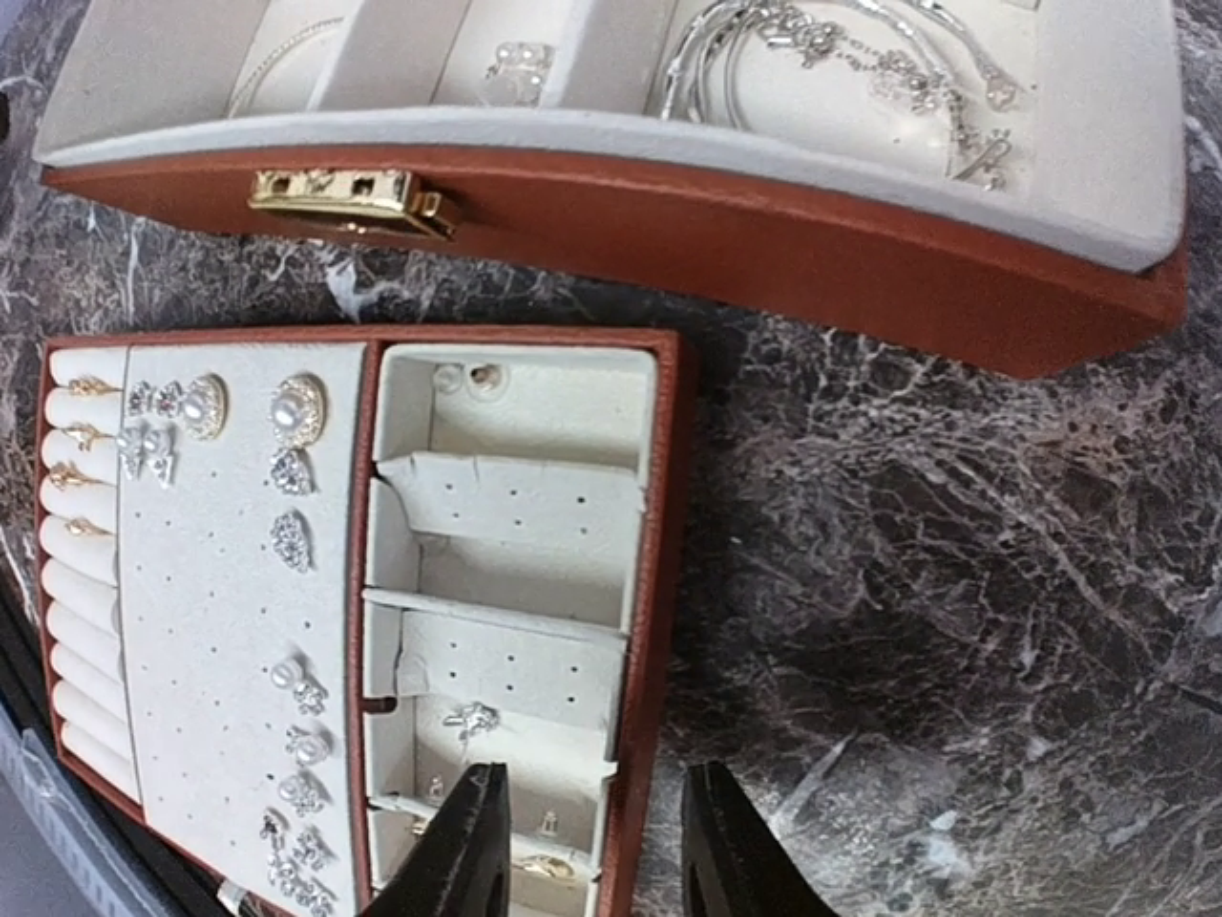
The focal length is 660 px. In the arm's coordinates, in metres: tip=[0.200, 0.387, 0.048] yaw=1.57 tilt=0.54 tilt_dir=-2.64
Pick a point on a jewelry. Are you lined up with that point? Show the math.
Jewelry: pixel (291, 535)
Spot straight below the gripper: (618, 756)
Offset right in the picture ≈ -0.070 m
Offset up in the picture ≈ 0.038 m
Picture right, in the arm's axes = (cos(yaw), sin(yaw)) = (cos(1.57), sin(1.57)) = (0.001, 1.000)
Picture up, in the arm's axes = (-sin(yaw), cos(yaw)) = (-1.000, 0.001)
Move = offset right × picture right + offset up × picture up = -0.070 × (0.001, 1.000) + 0.038 × (-1.000, 0.001) = (-0.038, -0.070) m
Target = tip + move = (0.200, 0.387) + (-0.038, -0.070) = (0.162, 0.317) m
Length of the move = √((-0.038)² + (-0.070)²) = 0.080 m
Lined up (within 0.02 m)? 0.080 ≥ 0.02, so no
